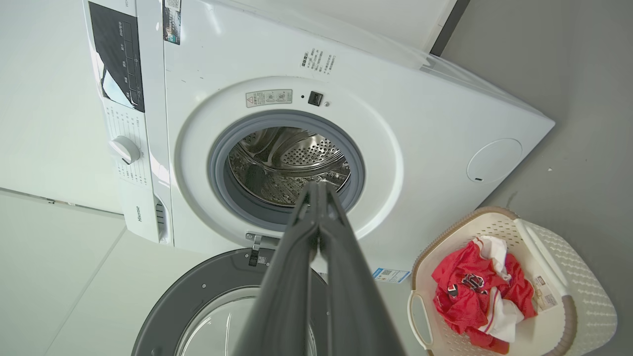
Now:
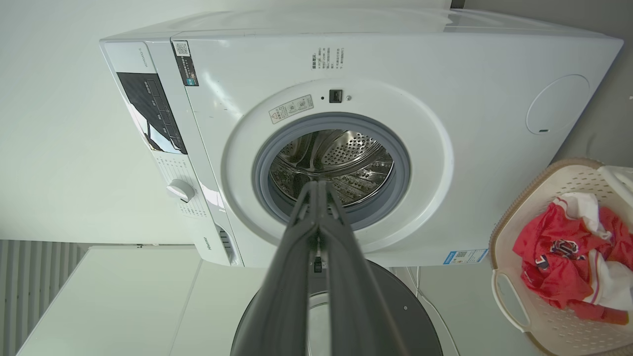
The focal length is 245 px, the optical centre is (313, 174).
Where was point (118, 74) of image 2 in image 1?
[91, 4]
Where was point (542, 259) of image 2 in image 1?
[453, 287]
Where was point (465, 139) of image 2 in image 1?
[415, 170]
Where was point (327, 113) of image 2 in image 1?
[302, 112]
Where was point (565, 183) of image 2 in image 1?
[485, 227]
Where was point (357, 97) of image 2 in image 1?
[335, 105]
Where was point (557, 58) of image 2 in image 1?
[503, 122]
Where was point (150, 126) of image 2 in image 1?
[106, 72]
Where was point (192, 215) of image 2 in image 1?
[130, 179]
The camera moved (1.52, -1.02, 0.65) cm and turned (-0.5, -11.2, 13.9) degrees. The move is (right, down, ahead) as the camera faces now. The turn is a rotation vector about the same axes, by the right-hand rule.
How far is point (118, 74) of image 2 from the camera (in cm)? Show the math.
In image 1: (91, 4)
Lens distortion: too large to triangulate
Estimated depth ≈ 39.2 cm
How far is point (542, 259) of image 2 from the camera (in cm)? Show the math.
In image 1: (453, 287)
Lens distortion: too large to triangulate
Estimated depth ≈ 41.7 cm
